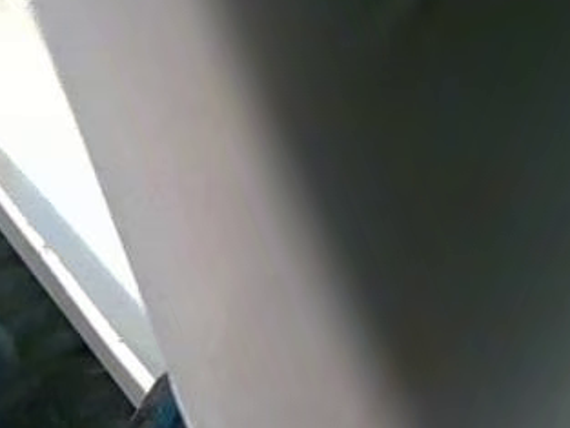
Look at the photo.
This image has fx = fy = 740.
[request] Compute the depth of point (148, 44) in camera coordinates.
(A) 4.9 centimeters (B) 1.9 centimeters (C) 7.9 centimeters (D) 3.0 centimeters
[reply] A
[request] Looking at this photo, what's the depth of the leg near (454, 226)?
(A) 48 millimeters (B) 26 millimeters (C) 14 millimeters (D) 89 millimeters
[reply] A
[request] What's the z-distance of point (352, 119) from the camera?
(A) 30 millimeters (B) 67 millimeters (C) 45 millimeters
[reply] C
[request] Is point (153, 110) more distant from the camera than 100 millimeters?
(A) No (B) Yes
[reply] A
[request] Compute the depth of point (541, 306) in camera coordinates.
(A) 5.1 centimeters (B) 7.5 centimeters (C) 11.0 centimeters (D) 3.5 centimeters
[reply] A
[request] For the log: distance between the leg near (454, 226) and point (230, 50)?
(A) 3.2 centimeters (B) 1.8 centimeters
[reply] B
